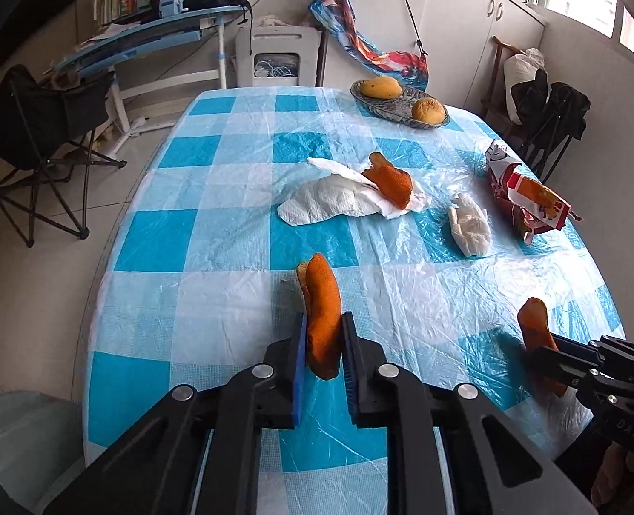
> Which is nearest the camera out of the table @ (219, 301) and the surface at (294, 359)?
the surface at (294, 359)
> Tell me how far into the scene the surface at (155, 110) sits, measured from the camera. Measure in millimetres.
1082 millimetres
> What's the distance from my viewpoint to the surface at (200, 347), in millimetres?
120 millimetres
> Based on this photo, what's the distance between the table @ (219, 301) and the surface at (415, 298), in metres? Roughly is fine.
0.11 metres
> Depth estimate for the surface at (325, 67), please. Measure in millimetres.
919 millimetres
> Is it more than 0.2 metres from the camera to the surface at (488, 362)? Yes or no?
no
